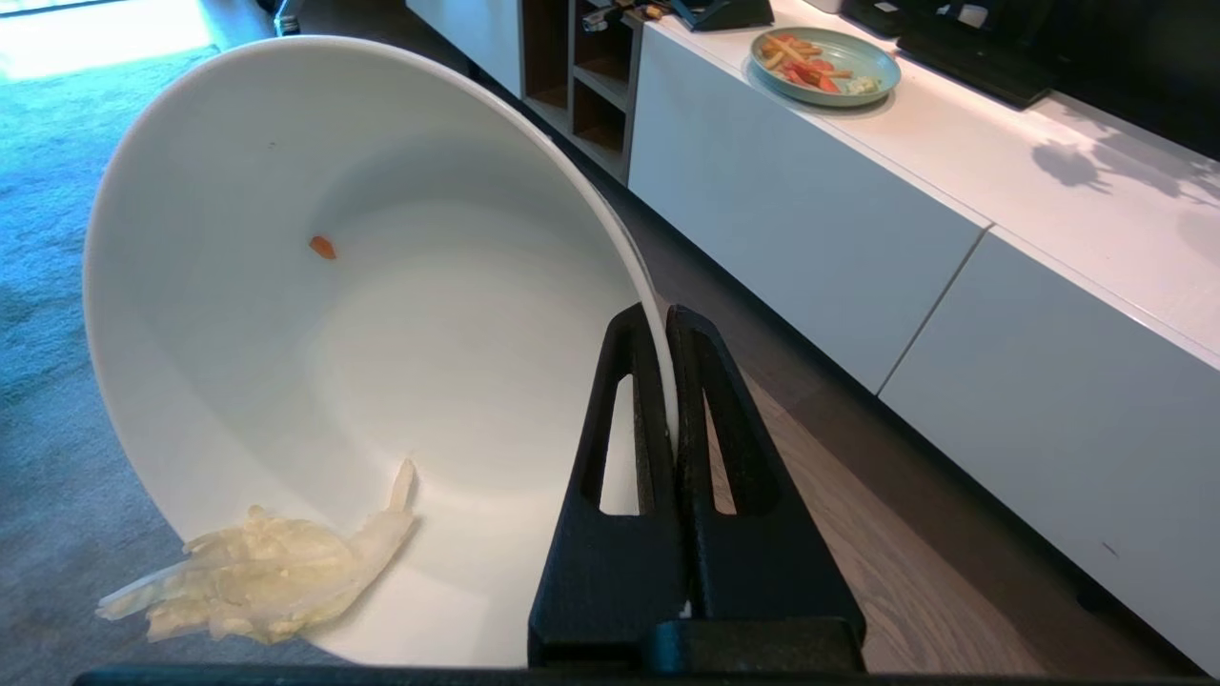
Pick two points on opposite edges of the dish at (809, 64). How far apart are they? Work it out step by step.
Actual size: about 19.4 cm
Edges: (751, 52), (896, 82)
Size in the image = sqrt((896 - 751)^2 + (82 - 52)^2) = 148 px
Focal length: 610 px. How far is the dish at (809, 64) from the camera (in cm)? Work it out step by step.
Depth = focal length * actual size / size in the image = 610 * 19.4 / 148 = 80.0 cm
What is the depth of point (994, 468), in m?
0.758
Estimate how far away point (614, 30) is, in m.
1.111
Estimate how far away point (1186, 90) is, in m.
0.765
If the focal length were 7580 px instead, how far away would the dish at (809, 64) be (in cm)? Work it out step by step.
Depth = focal length * actual size / size in the image = 7580 * 19.4 / 148 = 993.6 cm
